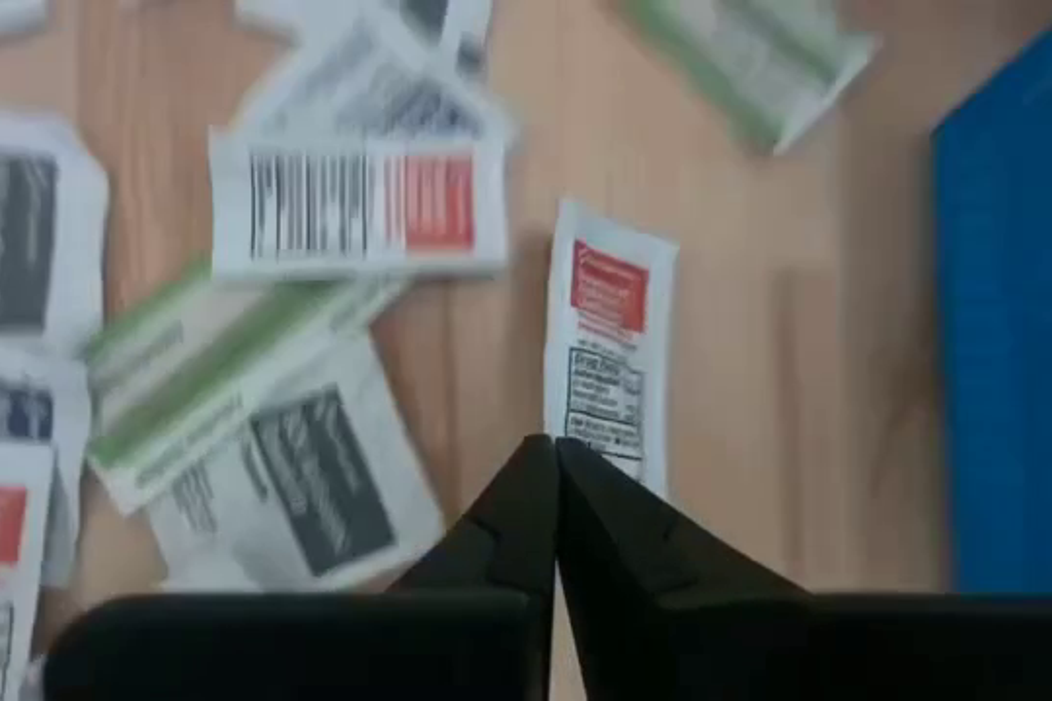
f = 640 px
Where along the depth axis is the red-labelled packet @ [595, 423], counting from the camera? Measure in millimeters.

145

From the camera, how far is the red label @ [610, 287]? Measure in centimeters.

15

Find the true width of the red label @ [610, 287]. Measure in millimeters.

18

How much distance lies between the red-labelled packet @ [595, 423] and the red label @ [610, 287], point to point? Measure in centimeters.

3

